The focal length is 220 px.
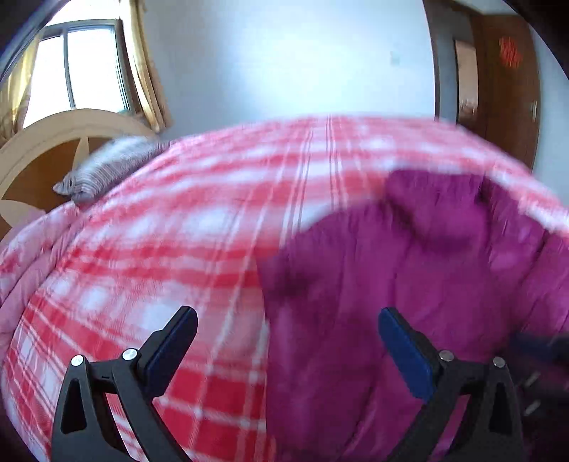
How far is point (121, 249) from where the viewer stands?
30.9 cm

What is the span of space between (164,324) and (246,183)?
0.300 metres

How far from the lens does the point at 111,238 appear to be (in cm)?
34.7

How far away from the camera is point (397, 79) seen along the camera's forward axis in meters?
1.365

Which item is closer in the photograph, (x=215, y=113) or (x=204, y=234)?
(x=204, y=234)

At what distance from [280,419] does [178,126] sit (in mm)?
2439

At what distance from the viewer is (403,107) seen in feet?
5.032

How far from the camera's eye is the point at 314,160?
452 millimetres

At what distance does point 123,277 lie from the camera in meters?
0.253

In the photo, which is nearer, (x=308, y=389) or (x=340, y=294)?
(x=308, y=389)

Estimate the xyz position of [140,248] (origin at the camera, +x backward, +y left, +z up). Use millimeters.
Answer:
(-298, 237, -7)

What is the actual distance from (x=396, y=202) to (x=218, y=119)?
2.110m

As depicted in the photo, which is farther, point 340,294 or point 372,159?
point 372,159

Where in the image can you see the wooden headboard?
[43,156]

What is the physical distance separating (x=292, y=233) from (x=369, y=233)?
0.100m

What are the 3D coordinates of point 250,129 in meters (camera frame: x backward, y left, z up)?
(-0.906, 0.168, 0.534)

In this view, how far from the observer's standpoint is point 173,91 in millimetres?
1557

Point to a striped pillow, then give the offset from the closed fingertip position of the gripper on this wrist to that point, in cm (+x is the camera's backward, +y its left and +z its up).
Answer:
[110, 167], offset (-54.2, 76.0, 36.7)

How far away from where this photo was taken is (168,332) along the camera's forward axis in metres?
0.080
